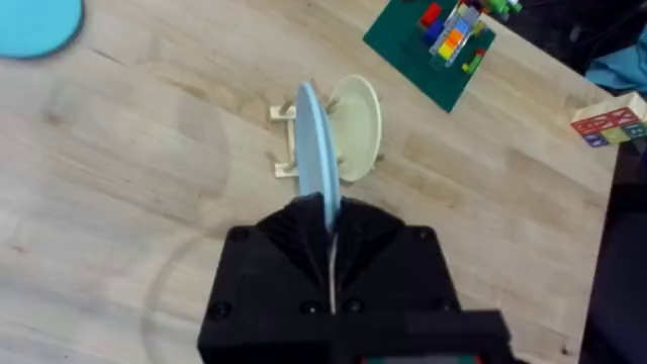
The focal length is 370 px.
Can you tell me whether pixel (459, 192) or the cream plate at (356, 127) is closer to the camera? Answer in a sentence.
Between pixel (459, 192) and the cream plate at (356, 127), the one closer to the camera is the cream plate at (356, 127).
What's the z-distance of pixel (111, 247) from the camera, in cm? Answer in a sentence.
In this image, the depth of pixel (111, 247) is roughly 37.8 centimetres.
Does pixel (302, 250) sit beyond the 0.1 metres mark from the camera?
Yes
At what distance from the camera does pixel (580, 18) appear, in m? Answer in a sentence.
From the viewpoint of this photo, pixel (580, 18) is 1.875 metres away.
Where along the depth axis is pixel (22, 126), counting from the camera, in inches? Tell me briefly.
Looking through the camera, pixel (22, 126) is about 14.4 inches away.
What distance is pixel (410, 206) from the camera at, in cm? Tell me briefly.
Looking through the camera, pixel (410, 206) is about 49.0 centimetres away.
